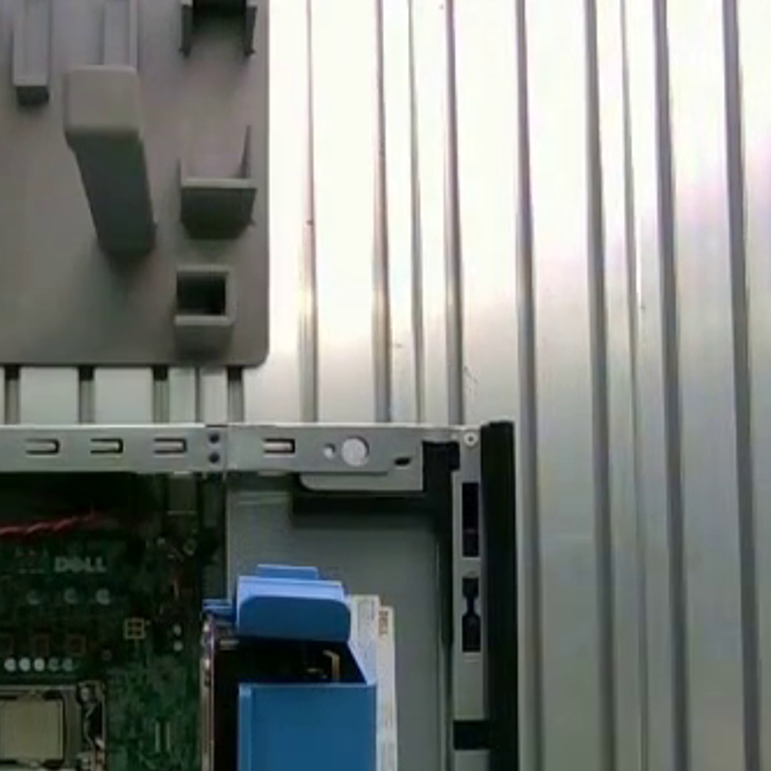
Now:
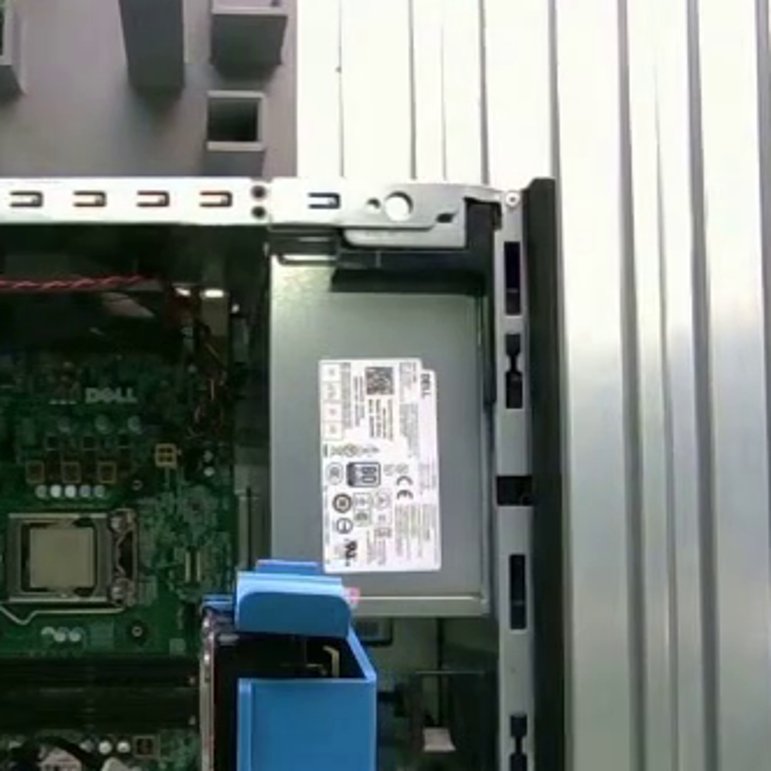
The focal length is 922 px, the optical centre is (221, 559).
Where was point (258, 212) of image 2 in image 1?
[213, 458]
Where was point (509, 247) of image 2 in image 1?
[467, 488]
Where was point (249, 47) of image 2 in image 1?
[220, 213]
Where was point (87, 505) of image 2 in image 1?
[55, 677]
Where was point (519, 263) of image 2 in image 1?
[477, 504]
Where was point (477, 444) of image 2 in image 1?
[435, 683]
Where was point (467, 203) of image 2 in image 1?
[425, 446]
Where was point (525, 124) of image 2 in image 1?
[498, 281]
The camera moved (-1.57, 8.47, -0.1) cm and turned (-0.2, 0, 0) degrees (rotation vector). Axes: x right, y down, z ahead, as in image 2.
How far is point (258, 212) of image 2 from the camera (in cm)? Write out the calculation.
Match in image 1: (213, 458)
Lens distortion: small
Without the rotation = (213, 458) rotated by (0.2, 0, 0) degrees = (213, 455)
Disparity in y = 455 - 212 = 243 px
Pixels from centre = 455 - 559 = -104 px
Depth = (focal length * move down - pixels from centre * move ahead) / disparity = (922 * 8.47 - (-104) * (-0.1)) / 243 = (7809.34 - 10.4) / 243 = 7798.94 / 243 = 32.1 cm
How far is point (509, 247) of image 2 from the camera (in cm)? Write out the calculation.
Match in image 1: (467, 488)
Lens distortion: small
Without the rotation = (467, 488) rotated by (0.2, 0, 0) degrees = (467, 485)
Disparity in y = 485 - 247 = 238 px
Pixels from centre = 485 - 559 = -74 px
Depth = (focal length * move down - pixels from centre * move ahead) / disparity = (922 * 8.47 - (-74) * (-0.1)) / 238 = (7809.34 - 7.4) / 238 = 7801.94 / 238 = 32.8 cm
